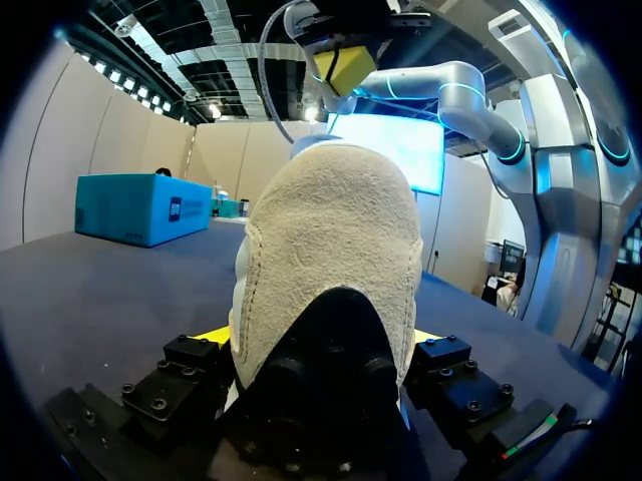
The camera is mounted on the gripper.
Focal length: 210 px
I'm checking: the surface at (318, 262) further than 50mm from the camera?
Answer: yes
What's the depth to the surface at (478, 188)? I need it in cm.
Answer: 205.6cm
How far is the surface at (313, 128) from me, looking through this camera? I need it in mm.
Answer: 2140mm
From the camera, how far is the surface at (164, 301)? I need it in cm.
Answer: 16.4cm
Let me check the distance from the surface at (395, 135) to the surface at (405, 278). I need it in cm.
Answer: 183.9cm
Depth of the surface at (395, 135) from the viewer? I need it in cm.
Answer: 153.5cm
